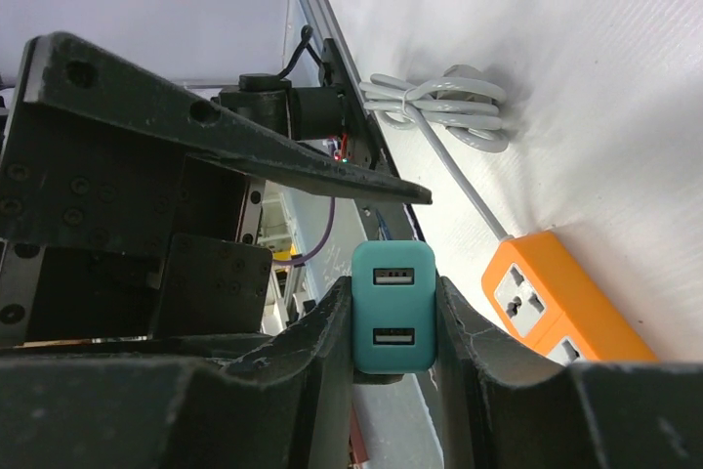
Sideways distance, fingertips to the orange power strip? Answer in m.
Answer: Roughly 0.085m to the right.
In the direction the gripper is pointing, how far off is the orange power strip? Answer in m.
Answer: Something like 0.023m.
